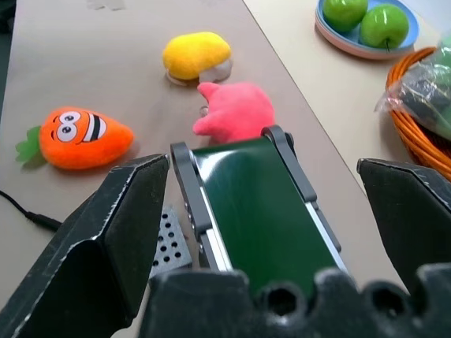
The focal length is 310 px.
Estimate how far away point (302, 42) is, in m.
0.55
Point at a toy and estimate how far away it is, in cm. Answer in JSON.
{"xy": [240, 109], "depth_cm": 36.1}
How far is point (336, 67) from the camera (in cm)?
52.0
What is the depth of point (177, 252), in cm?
26.9
